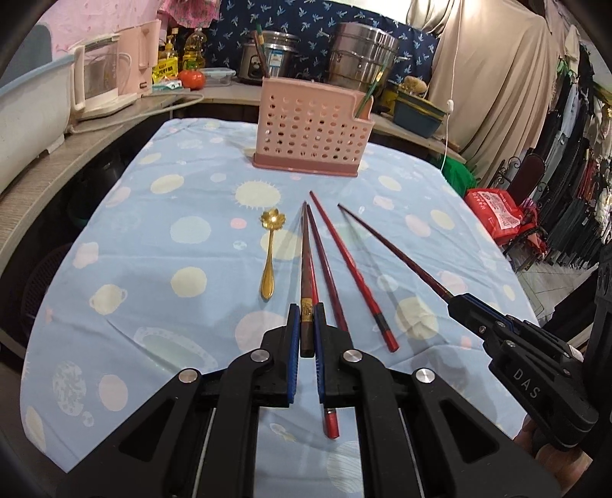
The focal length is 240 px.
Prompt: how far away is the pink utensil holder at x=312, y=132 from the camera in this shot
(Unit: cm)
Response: 32.9 centimeters

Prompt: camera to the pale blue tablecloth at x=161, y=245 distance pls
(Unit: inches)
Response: 8.5 inches

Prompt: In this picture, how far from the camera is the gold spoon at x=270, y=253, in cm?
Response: 24.2 centimeters

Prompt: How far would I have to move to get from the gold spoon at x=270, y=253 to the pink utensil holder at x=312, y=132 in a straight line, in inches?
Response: 8.2 inches

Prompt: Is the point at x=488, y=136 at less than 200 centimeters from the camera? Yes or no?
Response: yes

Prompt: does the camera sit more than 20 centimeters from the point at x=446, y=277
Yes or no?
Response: yes

